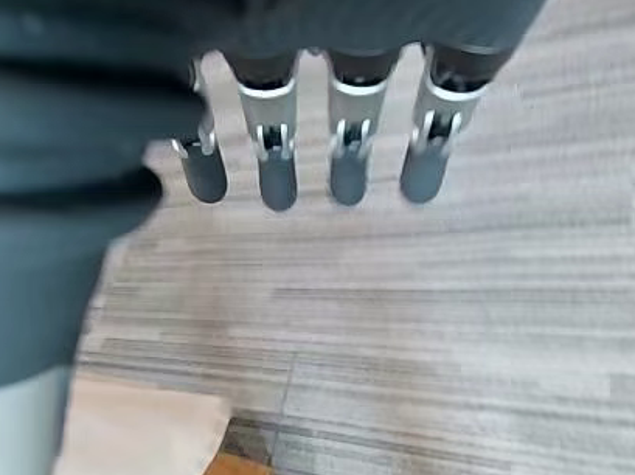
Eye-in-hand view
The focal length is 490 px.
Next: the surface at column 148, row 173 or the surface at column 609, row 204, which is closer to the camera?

Should be the surface at column 148, row 173.

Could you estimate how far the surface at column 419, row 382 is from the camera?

Approximately 55.8 cm.

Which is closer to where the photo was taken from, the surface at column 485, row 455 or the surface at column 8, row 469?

Looks like the surface at column 8, row 469.

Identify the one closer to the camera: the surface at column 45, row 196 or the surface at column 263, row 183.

the surface at column 45, row 196

